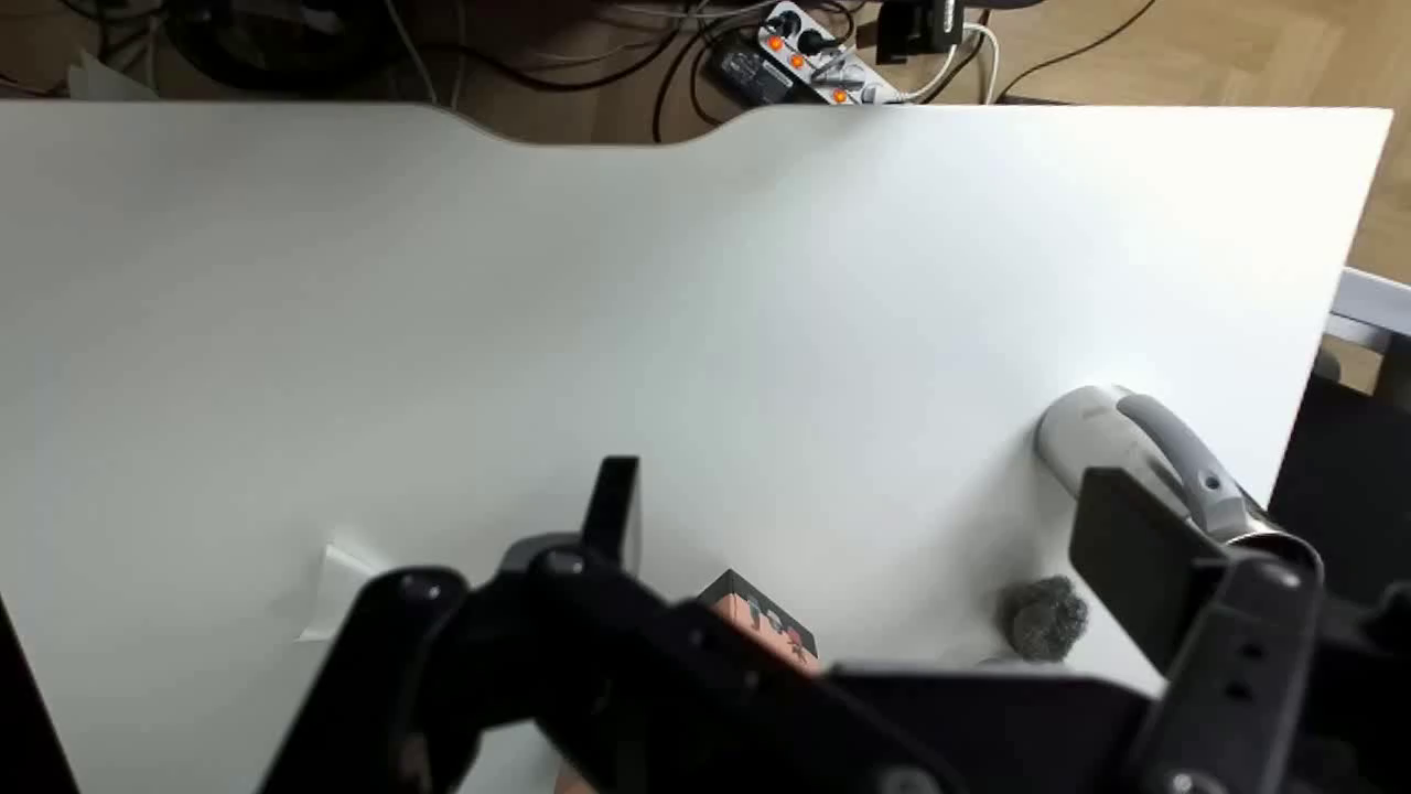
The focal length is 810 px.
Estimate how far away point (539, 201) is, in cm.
64.1
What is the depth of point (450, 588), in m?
0.11
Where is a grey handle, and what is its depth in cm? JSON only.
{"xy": [1213, 489], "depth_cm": 50.8}
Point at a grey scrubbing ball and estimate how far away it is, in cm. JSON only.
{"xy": [1041, 604], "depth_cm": 76.2}
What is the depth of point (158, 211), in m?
0.64
